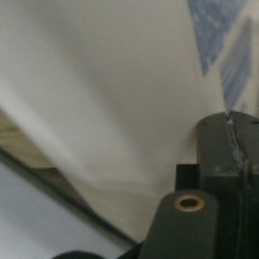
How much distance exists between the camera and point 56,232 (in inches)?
6.75

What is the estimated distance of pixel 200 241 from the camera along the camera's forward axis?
6.1 centimetres

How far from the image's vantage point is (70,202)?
17.6cm

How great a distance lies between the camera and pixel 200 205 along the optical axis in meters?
0.070

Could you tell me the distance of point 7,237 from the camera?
0.579ft

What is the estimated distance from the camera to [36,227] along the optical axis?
6.90 inches

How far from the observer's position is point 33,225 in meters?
0.176

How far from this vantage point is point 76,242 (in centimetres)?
16.7

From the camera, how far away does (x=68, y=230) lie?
0.558 feet
